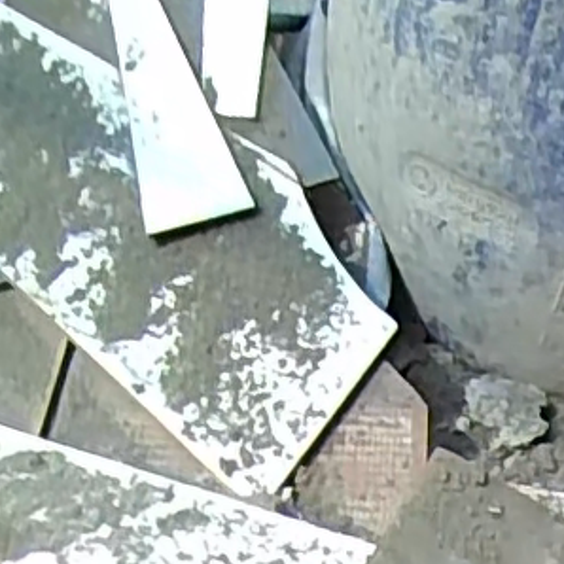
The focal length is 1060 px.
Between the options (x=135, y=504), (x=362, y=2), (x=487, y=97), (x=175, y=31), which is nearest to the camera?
(x=135, y=504)

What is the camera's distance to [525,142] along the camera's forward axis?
0.643 metres

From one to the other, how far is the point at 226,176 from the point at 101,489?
0.248 m

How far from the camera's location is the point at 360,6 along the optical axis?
0.735 m

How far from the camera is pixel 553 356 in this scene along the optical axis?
0.740 metres

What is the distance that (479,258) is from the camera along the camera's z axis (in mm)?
716

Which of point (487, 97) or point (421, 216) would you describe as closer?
point (487, 97)

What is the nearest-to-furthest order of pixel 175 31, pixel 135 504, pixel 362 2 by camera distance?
pixel 135 504 < pixel 362 2 < pixel 175 31

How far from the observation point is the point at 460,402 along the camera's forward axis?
0.757 m

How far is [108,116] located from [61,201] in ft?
0.263

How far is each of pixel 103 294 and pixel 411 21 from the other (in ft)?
0.864

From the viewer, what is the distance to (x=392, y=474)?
2.088ft

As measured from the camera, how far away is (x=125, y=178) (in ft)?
2.478

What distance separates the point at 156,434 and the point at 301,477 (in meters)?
0.096

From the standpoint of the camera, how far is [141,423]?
0.674 m

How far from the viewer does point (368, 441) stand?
0.648 meters

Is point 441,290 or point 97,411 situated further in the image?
point 441,290

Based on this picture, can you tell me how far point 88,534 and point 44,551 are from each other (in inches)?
0.90

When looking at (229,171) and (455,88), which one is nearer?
(455,88)

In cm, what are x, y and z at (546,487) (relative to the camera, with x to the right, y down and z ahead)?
(17.5, 13.6, 68.4)

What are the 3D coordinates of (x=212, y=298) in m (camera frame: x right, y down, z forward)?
(-0.044, 0.011, 0.697)

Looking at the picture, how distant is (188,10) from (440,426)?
0.374 meters

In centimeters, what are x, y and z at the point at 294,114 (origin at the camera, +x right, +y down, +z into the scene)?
(1.0, -12.2, 78.9)
